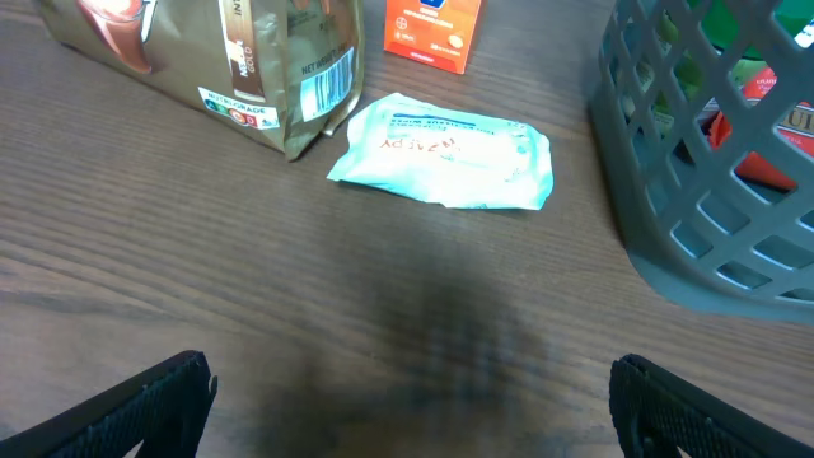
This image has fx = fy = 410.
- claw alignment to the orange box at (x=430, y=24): Right by 15 mm, up by 75 mm
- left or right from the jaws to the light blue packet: Right
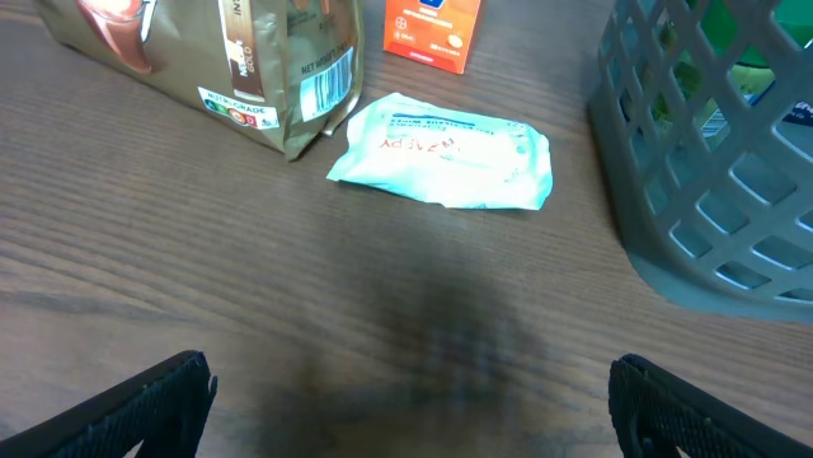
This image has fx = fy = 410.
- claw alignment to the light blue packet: Right by 28 mm, up by 5 mm
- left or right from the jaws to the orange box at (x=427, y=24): Right
